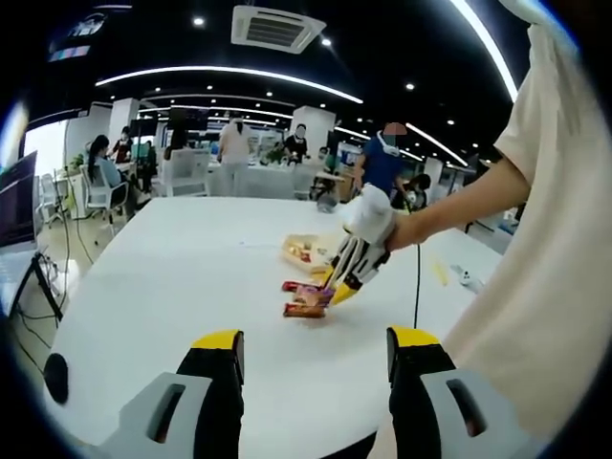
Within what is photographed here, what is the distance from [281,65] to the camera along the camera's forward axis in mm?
2905

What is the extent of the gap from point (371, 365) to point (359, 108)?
228.66 inches

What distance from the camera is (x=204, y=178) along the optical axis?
191.7cm

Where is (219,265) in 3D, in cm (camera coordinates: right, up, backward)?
(-24.2, -7.8, -49.2)

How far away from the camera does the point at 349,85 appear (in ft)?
11.432

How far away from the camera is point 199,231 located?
645 millimetres

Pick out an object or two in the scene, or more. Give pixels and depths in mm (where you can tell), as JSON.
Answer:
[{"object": "ceiling air vent", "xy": [277, 27]}, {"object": "black cable", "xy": [418, 286]}, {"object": "wide white table", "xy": [191, 277], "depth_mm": 419}]

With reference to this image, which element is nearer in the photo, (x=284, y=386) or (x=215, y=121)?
(x=284, y=386)

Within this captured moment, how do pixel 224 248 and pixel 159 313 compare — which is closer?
pixel 159 313

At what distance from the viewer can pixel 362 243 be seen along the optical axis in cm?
32.3

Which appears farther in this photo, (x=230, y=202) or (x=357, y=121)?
(x=357, y=121)

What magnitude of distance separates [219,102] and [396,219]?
6.622 metres

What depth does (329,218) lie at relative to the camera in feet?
3.467

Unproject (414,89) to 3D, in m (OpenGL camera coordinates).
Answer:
(2.066, 2.932, -2.886)

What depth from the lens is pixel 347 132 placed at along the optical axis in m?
5.434

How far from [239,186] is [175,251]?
7.143 feet

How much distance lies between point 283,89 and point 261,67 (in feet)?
4.640

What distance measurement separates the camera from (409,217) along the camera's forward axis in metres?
0.304
